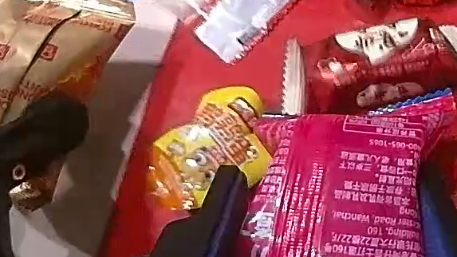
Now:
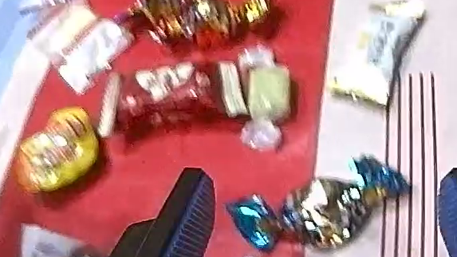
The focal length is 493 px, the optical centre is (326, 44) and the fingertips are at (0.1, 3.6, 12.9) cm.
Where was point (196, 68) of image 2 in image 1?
[422, 27]
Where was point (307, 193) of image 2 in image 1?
out of view
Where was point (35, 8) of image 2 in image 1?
out of view
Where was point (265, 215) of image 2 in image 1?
out of view
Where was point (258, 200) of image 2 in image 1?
out of view
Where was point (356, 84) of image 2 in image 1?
out of view
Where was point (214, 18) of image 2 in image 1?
out of view
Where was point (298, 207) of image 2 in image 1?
out of view
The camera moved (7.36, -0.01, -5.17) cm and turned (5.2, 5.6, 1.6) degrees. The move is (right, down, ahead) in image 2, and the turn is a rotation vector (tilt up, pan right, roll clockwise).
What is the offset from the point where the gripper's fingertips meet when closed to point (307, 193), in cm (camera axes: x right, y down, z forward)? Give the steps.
Match in image 1: out of view, so can't triangulate
Estimated depth ≈ 16.8 cm
Right of the camera = (x − centre x) × depth / focal length = (307 − 326) × 16.8 / 493 = -0.6 cm
Down from the camera = (y − centre y) × depth / focal length = (193 − 44) × 16.8 / 493 = 5.1 cm
From the fingertips = (right, down, depth) − fingertips = (-0.6, 5.1, 16.8) − (0.1, 3.6, 12.9) = (-0.7, 1.5, 3.9) cm
Would the fingertips close on that exact spot? no
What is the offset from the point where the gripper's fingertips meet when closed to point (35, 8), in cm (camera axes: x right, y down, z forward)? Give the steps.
Match in image 1: out of view, so can't triangulate
Estimated depth ≈ 27.3 cm
Right of the camera ≈ -18.5 cm
Down from the camera ≈ -2.3 cm
From the fingertips = (right, down, depth) − fingertips = (-18.5, -2.3, 27.3) − (0.1, 3.6, 12.9) = (-18.6, -5.9, 14.4) cm
Would the fingertips close on that exact spot? no
